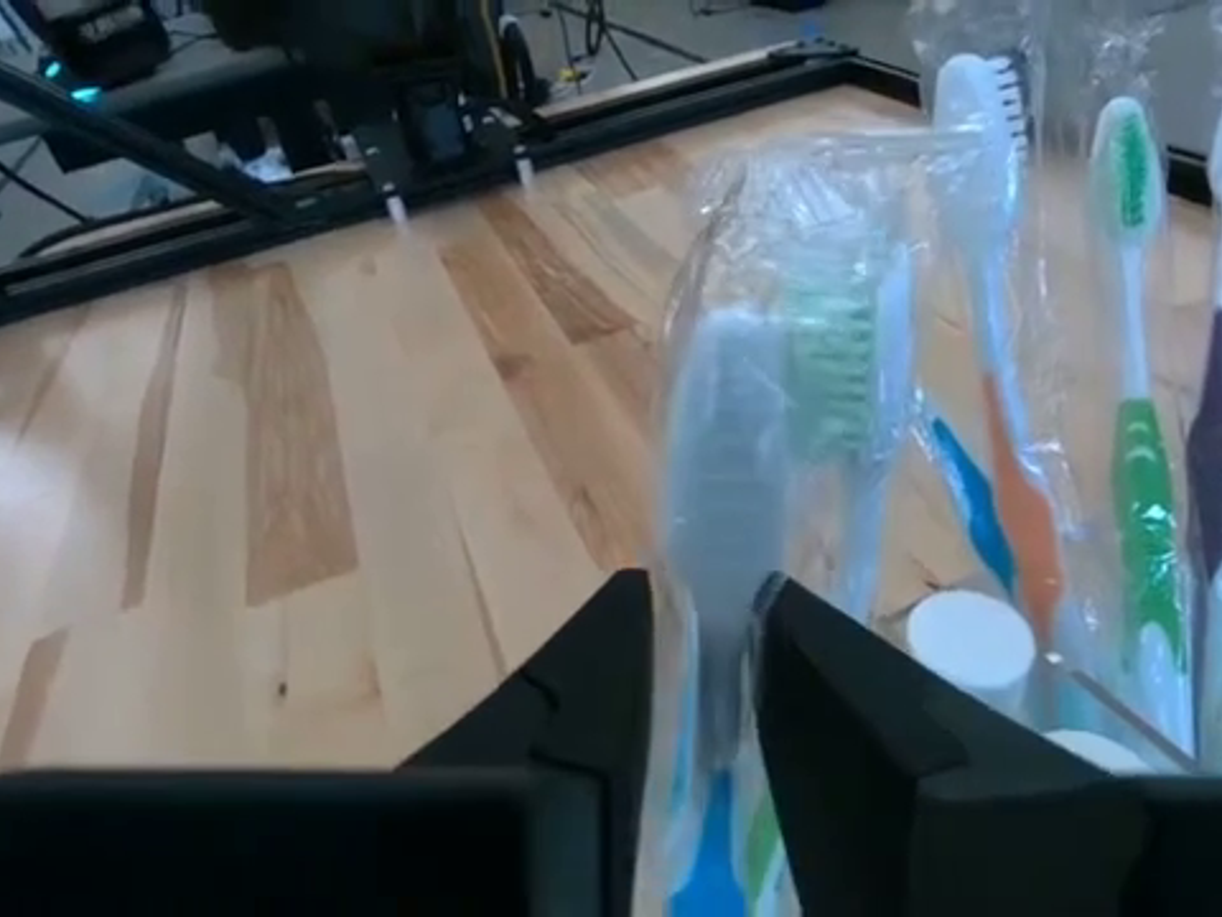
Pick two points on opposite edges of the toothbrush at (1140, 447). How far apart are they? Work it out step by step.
Actual size ≈ 13.6 cm
Endpoints: (1121, 97), (1156, 725)
Size in the image = sqrt((1156 - 1121)^2 + (725 - 97)^2) = 629 px
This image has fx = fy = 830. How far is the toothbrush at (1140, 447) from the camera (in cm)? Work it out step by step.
Distance from the camera = focal length * actual size / size in the image = 830 * 13.6 / 629 = 17.9 cm
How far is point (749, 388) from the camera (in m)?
0.093
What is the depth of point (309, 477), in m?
0.394
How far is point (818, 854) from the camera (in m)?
0.078
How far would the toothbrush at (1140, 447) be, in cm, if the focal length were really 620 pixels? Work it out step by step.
Distance from the camera = focal length * actual size / size in the image = 620 * 13.6 / 629 = 13.4 cm
